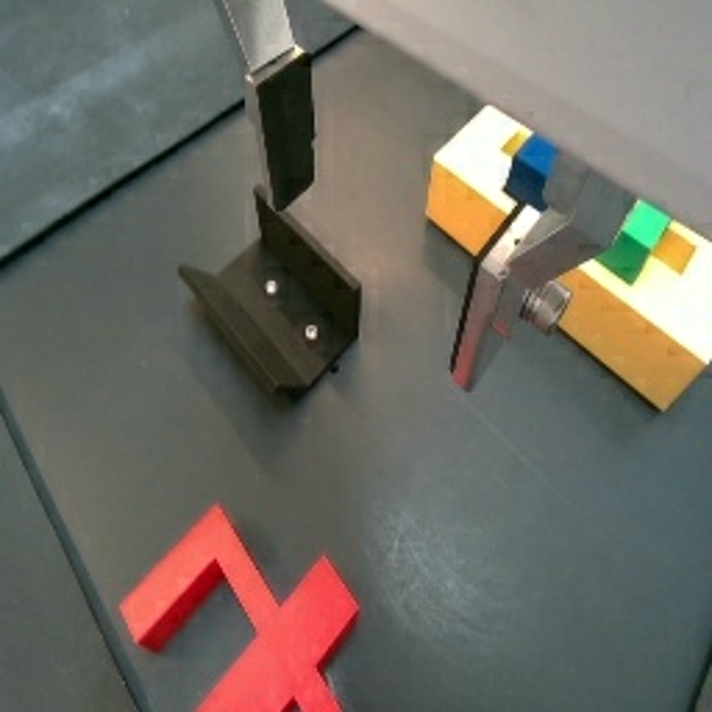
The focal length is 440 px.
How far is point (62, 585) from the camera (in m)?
0.265
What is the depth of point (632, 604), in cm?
27.2
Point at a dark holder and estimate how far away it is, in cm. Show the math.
Location: (285, 304)
Edge pixels: (235, 259), (335, 359)
Apparent size = √((335 − 235)² + (359 − 259)²) = 141 px
True size ≈ 11.9 cm
Distance = focal length × true size ÷ apparent size = 440 × 11.9 ÷ 141 = 37.1 cm
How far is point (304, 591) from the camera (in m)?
0.248
